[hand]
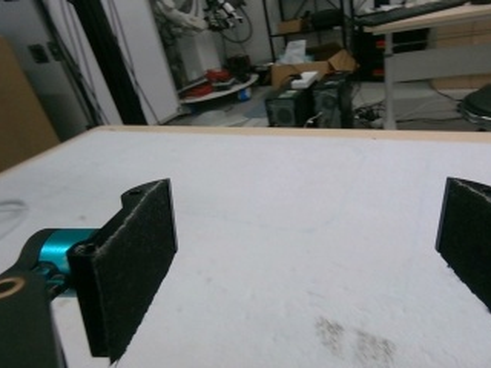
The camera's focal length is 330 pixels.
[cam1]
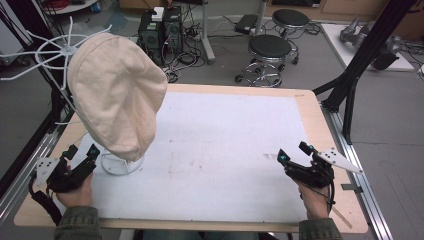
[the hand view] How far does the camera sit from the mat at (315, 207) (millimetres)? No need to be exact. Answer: 335
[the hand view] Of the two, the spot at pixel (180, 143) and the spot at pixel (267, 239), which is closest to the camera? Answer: spot at pixel (267, 239)
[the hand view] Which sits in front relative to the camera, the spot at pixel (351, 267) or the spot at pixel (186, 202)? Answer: spot at pixel (351, 267)
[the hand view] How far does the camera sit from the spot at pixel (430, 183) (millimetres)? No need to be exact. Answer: 327
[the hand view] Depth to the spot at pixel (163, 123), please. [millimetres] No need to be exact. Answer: 2684
